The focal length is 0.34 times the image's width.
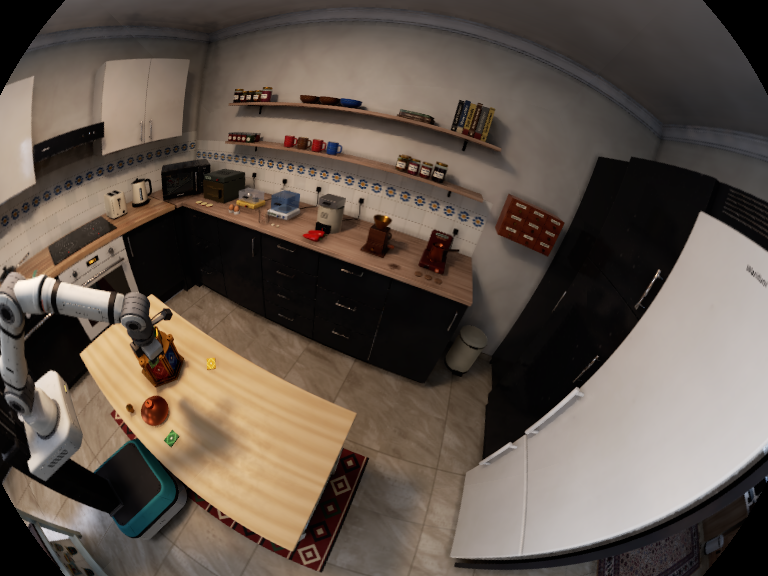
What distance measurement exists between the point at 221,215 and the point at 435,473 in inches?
89.68

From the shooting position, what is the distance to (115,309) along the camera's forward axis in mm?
323

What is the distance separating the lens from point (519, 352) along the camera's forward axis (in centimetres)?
170.0

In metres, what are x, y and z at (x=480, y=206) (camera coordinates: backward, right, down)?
(-1.637, 0.664, -0.561)

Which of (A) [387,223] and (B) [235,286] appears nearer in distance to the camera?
(A) [387,223]

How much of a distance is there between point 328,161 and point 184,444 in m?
1.910

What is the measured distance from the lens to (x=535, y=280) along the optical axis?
1772 mm

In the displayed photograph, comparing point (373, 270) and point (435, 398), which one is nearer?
point (373, 270)

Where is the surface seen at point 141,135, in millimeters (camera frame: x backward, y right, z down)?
(-1100, -1857, -1168)

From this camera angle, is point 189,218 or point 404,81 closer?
point 404,81

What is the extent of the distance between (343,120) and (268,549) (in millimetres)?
2702

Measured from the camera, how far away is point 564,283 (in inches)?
54.10

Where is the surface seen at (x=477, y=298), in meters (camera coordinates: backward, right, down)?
(-2.004, 0.757, 0.085)

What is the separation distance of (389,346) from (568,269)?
1.307 meters

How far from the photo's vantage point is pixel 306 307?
177.2 cm

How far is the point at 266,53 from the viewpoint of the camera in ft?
4.446

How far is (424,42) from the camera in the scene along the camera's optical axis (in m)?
1.135

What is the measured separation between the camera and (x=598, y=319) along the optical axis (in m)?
0.857

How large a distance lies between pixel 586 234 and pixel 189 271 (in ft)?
10.663

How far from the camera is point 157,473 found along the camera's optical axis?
68.6cm

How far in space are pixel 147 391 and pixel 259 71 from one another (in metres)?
2.359
